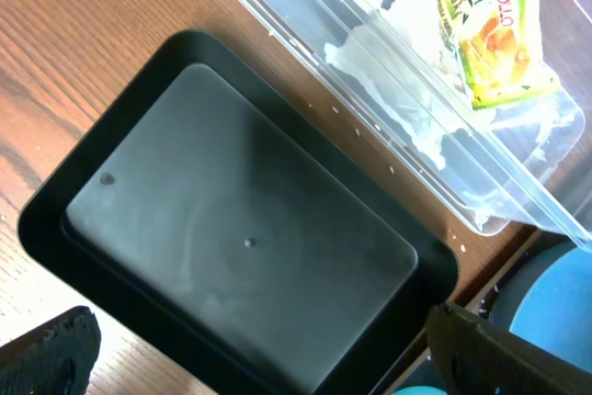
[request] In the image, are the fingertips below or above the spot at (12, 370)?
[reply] above
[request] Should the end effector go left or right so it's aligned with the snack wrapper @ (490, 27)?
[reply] right
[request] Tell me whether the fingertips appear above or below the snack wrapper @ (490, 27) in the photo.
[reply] below
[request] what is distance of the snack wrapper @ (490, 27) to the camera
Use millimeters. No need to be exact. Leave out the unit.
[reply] 240
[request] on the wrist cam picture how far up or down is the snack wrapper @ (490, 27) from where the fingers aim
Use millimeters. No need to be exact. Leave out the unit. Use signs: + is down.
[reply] -71
